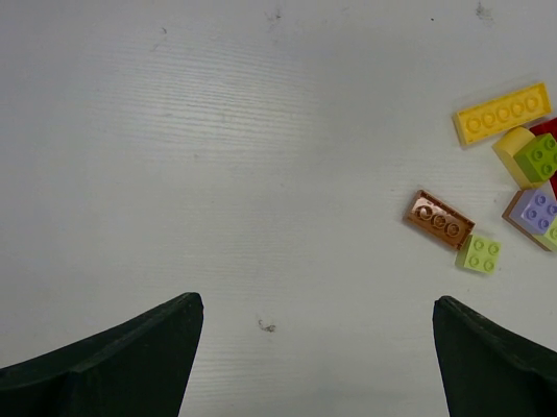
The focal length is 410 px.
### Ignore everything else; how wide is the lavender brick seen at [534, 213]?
35 mm

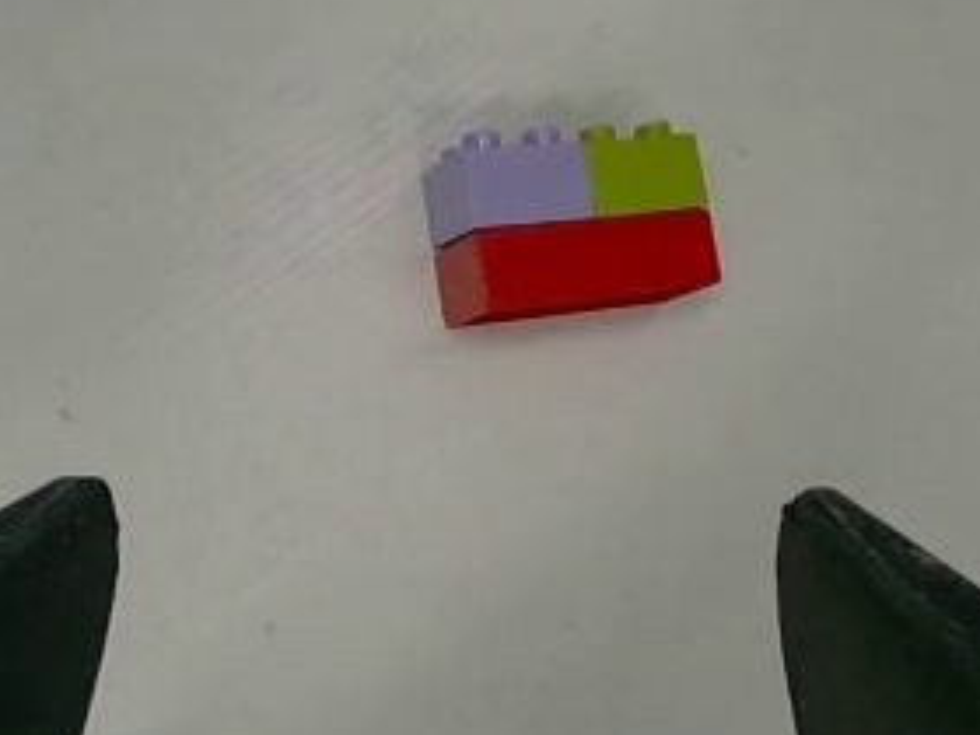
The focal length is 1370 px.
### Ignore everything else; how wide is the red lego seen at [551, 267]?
21 mm

